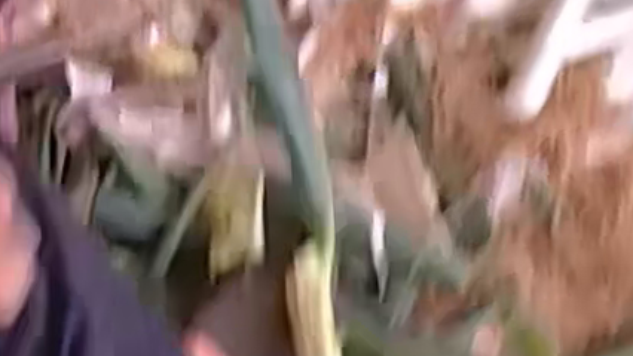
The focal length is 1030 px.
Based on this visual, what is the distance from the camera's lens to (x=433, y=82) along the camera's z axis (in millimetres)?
831

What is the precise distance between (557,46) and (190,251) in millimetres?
344

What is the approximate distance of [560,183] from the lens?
791mm

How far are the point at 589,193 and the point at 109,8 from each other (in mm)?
378

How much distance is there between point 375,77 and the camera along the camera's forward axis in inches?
33.34

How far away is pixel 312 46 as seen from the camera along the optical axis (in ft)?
2.765

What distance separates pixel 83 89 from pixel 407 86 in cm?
25.5

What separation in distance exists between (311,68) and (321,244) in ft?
0.651

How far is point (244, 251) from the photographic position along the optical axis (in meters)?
0.739

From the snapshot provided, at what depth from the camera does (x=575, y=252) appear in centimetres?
78.0

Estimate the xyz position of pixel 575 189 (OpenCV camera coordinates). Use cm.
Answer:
(19.6, 0.9, 78.6)

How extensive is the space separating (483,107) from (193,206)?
24.2 centimetres

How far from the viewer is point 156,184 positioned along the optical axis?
0.787 metres

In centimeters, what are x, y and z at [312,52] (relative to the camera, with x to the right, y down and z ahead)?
(-0.3, -10.2, 84.5)

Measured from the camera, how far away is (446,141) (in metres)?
0.801

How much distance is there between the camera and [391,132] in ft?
2.724

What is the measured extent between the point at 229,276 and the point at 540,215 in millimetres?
244

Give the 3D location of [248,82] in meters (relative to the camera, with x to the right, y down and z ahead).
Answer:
(-0.055, -0.077, 0.840)
